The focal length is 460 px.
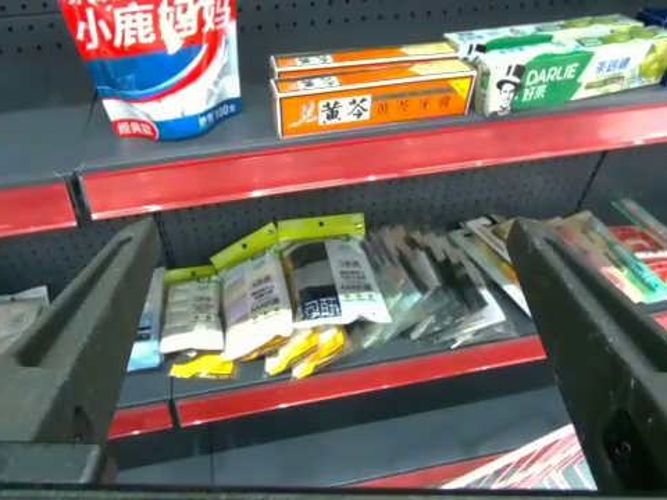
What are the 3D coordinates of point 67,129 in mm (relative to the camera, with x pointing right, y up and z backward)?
(-272, 123, -448)

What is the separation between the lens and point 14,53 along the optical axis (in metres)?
0.566

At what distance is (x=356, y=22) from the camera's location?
660 mm

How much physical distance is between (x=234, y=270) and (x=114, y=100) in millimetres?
437

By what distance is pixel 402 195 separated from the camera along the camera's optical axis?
91.0cm

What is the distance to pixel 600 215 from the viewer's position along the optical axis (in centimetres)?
108.1

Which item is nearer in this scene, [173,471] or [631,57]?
[631,57]

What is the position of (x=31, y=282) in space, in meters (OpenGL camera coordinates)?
(-0.564, -0.061, -0.813)

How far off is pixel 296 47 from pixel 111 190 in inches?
13.08

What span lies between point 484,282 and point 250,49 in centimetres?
55.7

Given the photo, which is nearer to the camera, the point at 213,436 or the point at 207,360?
the point at 207,360

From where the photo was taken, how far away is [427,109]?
448 mm

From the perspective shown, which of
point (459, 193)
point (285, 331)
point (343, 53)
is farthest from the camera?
point (459, 193)

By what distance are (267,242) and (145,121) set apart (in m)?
0.424

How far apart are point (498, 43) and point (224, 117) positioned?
0.287 meters

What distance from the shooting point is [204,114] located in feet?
1.393

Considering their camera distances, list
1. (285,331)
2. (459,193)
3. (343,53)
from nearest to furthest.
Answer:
(343,53)
(285,331)
(459,193)

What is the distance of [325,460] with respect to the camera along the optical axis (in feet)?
3.349

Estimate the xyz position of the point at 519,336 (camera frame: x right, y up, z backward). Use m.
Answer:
(0.294, -0.140, -0.777)

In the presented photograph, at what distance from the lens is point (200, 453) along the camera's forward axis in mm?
989

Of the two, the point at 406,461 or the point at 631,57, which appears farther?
the point at 406,461

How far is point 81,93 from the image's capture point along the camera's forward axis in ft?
1.668

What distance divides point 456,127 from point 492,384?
829mm
